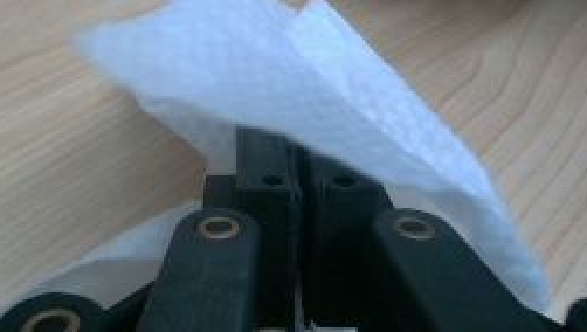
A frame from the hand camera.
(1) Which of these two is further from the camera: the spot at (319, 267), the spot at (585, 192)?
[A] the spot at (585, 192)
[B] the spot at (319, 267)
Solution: A
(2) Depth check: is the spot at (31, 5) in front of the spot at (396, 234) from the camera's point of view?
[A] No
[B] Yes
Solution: A
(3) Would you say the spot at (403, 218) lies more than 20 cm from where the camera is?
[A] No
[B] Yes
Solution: A
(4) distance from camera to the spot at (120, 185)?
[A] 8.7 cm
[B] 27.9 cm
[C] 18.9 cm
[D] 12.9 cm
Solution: D
